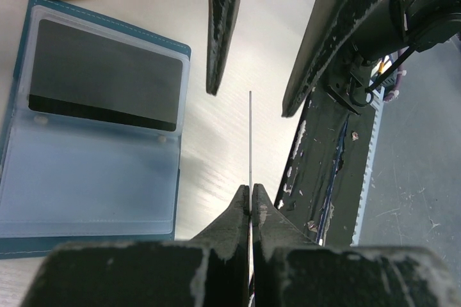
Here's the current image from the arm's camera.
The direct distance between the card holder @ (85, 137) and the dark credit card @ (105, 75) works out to 4.2 centimeters.
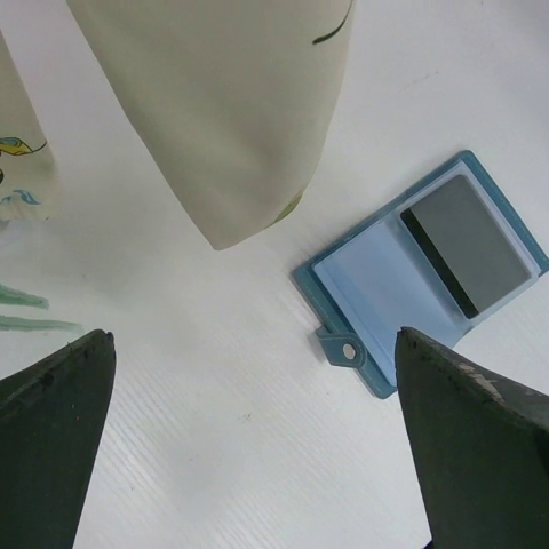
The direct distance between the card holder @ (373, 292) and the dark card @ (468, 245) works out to 7.4 centimeters.
